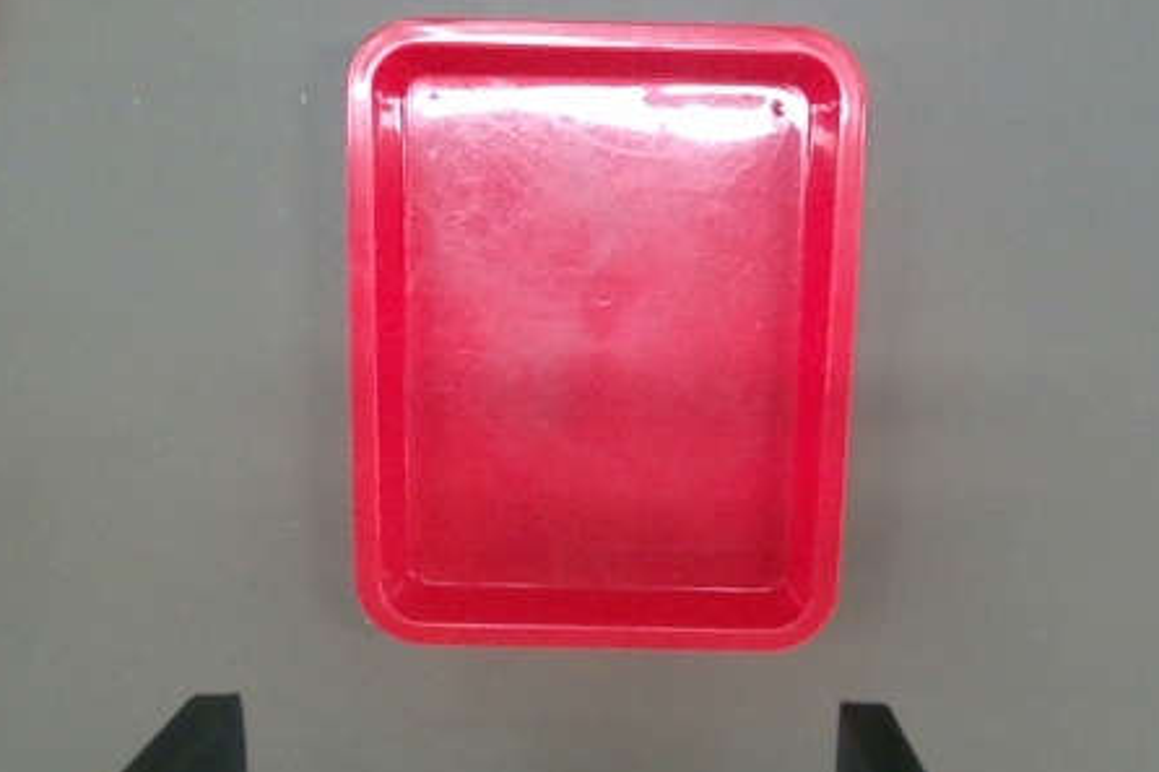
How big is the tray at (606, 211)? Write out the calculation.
Physical size ≈ 33.4 cm
Edges: (597, 646), (608, 25)
Size in pixels = √((608 − 597)² + (646 − 25)²) = 621 px
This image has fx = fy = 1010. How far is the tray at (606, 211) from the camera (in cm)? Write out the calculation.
Distance = focal length × physical size ÷ size in pixels = 1010 × 33.4 ÷ 621 = 54.3 cm
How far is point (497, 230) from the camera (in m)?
0.551
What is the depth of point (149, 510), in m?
0.575
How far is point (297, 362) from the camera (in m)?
0.563
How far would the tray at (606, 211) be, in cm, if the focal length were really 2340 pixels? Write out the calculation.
Distance = focal length × physical size ÷ size in pixels = 2340 × 33.4 ÷ 621 = 125.9 cm
